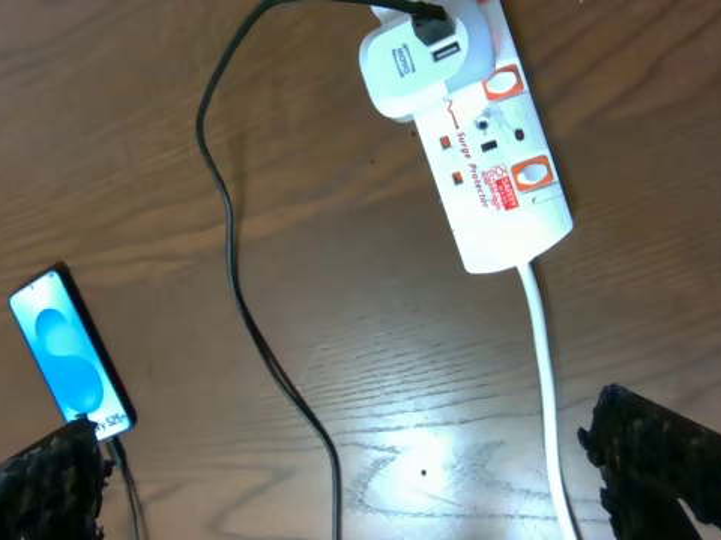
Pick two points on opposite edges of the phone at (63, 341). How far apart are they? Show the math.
True size: about 15.8 cm
Endpoints: (34, 278), (109, 437)
Size in pixels = sqrt((109 - 34)^2 + (437 - 278)^2) = 176 px
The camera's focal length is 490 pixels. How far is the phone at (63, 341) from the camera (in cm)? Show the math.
Distance = focal length * true size / size in pixels = 490 * 15.8 / 176 = 44.0 cm
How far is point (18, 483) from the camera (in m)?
0.072
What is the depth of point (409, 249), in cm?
32.9
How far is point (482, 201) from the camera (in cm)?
28.4
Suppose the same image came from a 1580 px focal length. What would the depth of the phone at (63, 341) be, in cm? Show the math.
Distance = focal length * true size / size in pixels = 1580 * 15.8 / 176 = 141.8 cm
